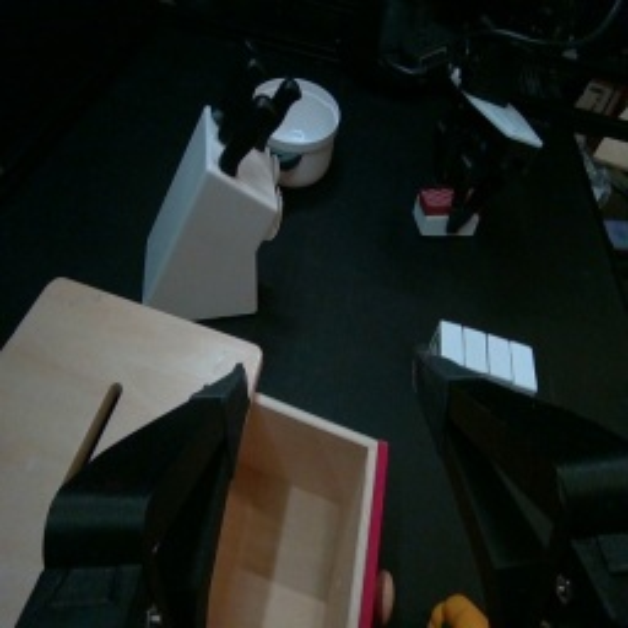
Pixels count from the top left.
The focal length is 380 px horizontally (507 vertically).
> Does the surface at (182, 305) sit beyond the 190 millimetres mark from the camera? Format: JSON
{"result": true}
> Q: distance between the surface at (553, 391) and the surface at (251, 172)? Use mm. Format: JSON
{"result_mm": 327}
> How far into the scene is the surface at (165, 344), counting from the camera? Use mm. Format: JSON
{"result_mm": 233}
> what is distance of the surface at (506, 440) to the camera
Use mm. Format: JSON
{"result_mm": 88}
